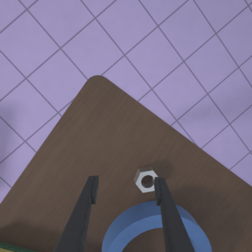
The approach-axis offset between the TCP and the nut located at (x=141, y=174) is 32 mm.
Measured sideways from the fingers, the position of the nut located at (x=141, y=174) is 12 mm to the right.
